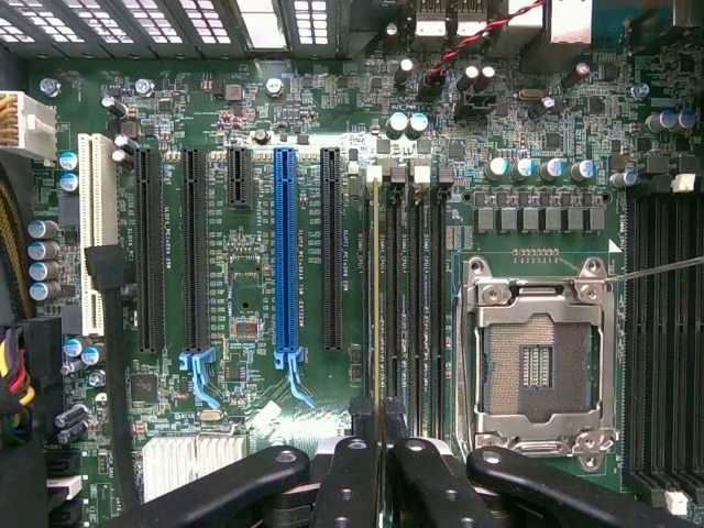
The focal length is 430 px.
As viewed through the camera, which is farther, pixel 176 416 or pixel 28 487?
pixel 176 416

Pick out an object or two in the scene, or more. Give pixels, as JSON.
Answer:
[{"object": "ram", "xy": [377, 308]}]

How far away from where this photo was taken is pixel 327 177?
19.5 centimetres

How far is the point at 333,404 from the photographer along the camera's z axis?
203 millimetres

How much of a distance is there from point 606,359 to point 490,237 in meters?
0.081

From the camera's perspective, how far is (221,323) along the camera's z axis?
20.1 cm

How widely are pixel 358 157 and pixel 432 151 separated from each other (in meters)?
0.035

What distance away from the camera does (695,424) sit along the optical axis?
207 millimetres

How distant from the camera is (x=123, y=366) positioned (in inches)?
7.71

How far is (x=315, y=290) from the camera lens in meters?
0.201

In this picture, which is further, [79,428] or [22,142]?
[79,428]

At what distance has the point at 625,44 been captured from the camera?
0.203 meters

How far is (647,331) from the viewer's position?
206mm

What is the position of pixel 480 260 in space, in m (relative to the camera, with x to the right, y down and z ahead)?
(0.060, -0.004, 0.202)

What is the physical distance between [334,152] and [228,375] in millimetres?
113

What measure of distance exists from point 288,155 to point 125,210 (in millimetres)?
80

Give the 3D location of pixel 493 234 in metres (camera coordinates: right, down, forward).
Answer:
(0.067, -0.016, 0.203)
